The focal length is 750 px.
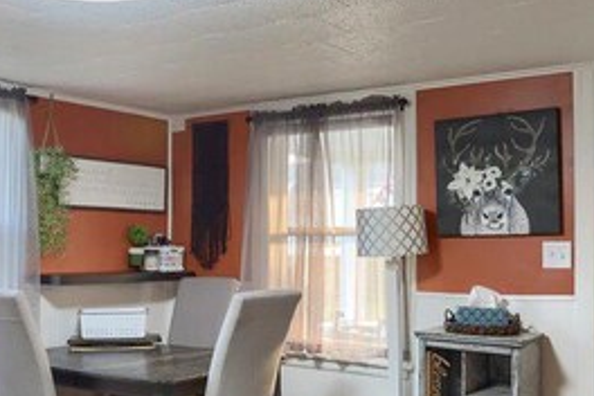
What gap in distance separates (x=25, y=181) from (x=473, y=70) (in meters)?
2.31

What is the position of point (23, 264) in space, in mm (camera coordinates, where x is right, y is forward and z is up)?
(-1429, 3770, -345)

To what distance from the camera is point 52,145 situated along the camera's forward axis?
4.09m

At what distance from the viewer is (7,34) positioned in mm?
2913

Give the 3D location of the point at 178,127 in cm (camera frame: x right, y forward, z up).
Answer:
(-79, 493, 46)

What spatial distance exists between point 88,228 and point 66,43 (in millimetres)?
1492

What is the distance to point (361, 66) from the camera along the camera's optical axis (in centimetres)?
370

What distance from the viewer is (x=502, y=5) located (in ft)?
9.06

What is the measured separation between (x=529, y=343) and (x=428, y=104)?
1.34 meters

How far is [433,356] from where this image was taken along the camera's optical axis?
12.2 feet

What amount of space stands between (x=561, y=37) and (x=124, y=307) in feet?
8.77

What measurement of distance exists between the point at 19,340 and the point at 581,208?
2603 mm

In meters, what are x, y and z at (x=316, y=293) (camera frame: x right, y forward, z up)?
(0.10, 4.30, -0.55)

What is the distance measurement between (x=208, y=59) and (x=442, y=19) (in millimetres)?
1061

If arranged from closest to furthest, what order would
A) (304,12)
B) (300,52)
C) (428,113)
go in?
(304,12)
(300,52)
(428,113)

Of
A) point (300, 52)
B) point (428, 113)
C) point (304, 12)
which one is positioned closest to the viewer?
point (304, 12)

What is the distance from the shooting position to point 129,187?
456 centimetres

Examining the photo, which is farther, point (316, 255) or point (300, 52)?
point (316, 255)

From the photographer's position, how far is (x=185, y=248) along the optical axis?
479 centimetres

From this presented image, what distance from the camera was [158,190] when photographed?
15.7ft

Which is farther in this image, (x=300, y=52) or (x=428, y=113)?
(x=428, y=113)

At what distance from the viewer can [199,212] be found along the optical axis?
187 inches

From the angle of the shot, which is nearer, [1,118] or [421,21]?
[421,21]
